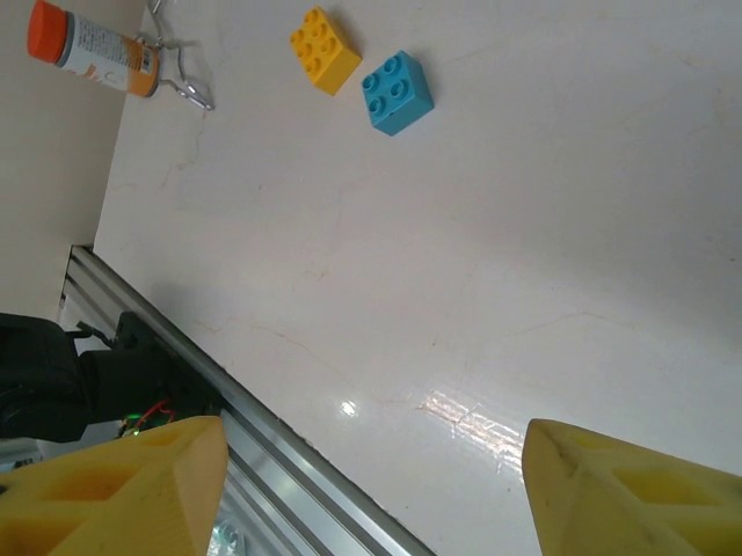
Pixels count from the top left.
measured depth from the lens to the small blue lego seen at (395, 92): 10 inches
